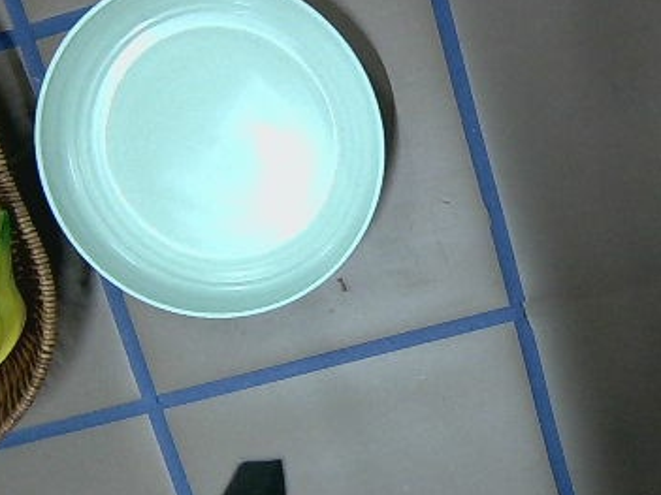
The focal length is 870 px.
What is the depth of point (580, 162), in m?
0.516
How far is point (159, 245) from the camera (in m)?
0.518
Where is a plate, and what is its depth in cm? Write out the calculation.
Position in the image: (211, 142)
Edges: (57, 220), (361, 68)
Apparent size = sqrt((361 - 57)^2 + (220 - 68)^2) = 340 px
Physical size: about 19.4 cm
Depth = focal length * physical size / apparent size = 870 * 19.4 / 340 = 49.6 cm
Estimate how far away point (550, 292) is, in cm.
53.0
